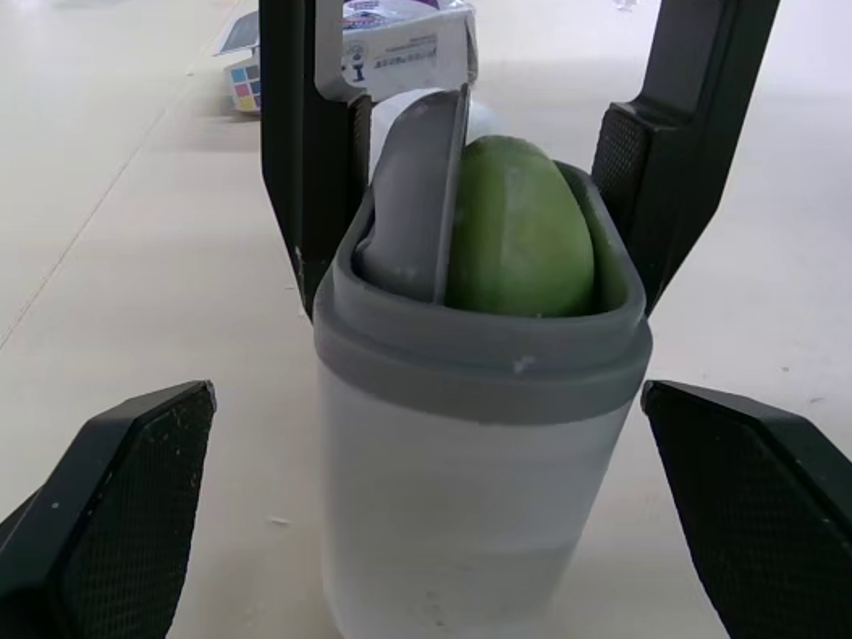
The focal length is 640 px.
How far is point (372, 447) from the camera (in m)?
0.09
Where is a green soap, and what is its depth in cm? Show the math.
Location: (521, 241)
Edges: (455, 220), (588, 234)
Apparent size = √((588 - 455)² + (234 - 220)²) = 134 px
Actual size ≈ 1.8 cm
Distance from the camera = focal length · actual size / apparent size = 640 · 1.8 / 134 = 8.6 cm
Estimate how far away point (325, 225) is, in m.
0.10
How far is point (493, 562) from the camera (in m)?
0.09
